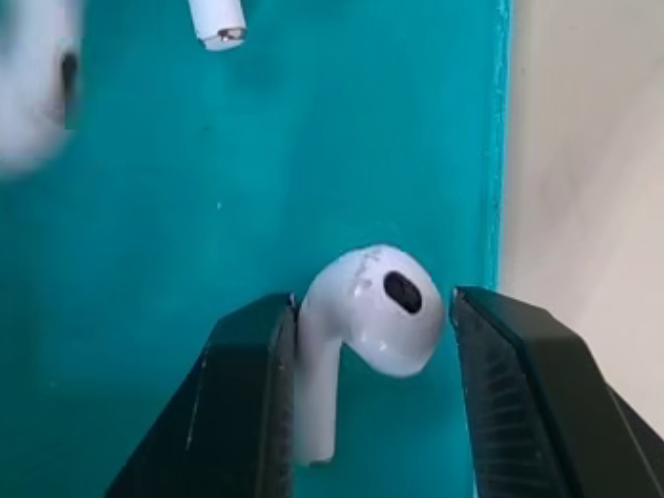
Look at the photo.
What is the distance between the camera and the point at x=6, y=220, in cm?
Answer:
11 centimeters or so.
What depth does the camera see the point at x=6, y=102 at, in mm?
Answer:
Around 91 millimeters.
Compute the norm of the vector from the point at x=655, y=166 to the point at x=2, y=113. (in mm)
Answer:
Around 96 millimeters, point to point.
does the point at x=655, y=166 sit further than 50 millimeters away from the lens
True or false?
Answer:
True.
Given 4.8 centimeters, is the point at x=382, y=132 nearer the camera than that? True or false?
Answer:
False.
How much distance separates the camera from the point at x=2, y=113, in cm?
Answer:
About 9 centimeters.
